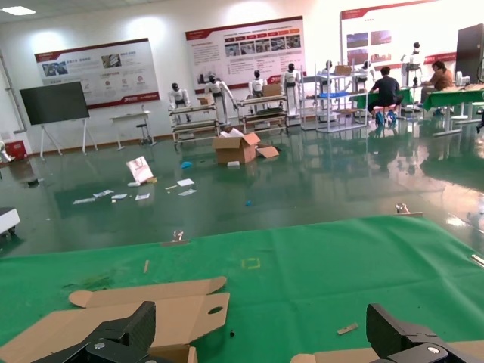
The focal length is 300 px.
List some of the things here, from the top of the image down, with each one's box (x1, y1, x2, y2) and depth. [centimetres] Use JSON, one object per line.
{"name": "red and white poster", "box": [341, 0, 478, 68], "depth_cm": 580.1}
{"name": "red and white poster", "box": [185, 17, 305, 90], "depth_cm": 638.4}
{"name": "red and white poster", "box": [35, 39, 160, 109], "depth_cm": 608.9}
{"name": "humanoid robot", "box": [401, 42, 424, 86], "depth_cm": 578.5}
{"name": "humanoid robot", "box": [281, 63, 300, 116], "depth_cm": 661.3}
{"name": "humanoid robot", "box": [248, 70, 268, 113], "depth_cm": 665.3}
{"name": "humanoid robot", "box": [205, 75, 237, 125], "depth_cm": 667.7}
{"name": "black display screen", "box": [20, 82, 89, 126], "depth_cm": 586.5}
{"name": "humanoid robot", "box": [169, 82, 191, 124], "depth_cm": 645.2}
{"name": "white desk", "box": [110, 111, 156, 150], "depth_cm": 652.3}
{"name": "open brown cardboard box", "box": [213, 132, 260, 164], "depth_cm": 429.4}
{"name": "white paper bag", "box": [126, 157, 154, 183], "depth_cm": 402.1}
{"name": "white paper sheet", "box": [177, 178, 194, 187], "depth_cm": 415.1}
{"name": "open brown cardboard box", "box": [0, 277, 230, 363], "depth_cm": 48.1}

